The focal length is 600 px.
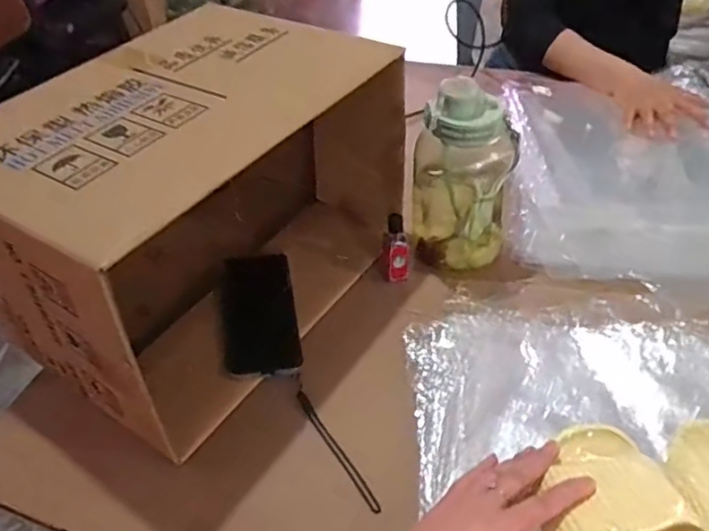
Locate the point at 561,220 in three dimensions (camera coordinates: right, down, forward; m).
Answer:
(0.251, -0.054, 0.739)

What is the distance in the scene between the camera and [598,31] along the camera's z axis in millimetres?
1061

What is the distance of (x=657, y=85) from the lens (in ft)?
3.22

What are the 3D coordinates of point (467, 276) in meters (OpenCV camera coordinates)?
(0.134, 0.014, 0.720)

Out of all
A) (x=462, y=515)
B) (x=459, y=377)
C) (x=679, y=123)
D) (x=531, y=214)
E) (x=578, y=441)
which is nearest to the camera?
(x=462, y=515)

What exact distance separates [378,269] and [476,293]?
0.387 ft

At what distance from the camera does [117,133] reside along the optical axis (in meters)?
0.51

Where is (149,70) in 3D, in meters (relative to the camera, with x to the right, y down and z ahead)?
(-0.206, -0.195, 0.604)

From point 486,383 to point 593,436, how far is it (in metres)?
0.11

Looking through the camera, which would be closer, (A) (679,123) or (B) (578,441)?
(B) (578,441)

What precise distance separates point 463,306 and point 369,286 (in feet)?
0.37

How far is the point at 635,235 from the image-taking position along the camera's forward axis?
28.87 inches

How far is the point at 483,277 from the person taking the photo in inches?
28.10

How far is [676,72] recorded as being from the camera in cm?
100.1

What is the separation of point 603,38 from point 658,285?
1.927 feet

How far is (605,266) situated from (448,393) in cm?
26.8

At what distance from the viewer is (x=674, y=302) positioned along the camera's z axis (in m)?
0.64

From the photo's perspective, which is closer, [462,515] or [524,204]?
[462,515]

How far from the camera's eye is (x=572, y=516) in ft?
1.51

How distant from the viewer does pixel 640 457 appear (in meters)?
0.50

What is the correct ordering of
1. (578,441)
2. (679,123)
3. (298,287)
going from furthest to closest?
(679,123)
(298,287)
(578,441)

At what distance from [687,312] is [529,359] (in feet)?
0.57
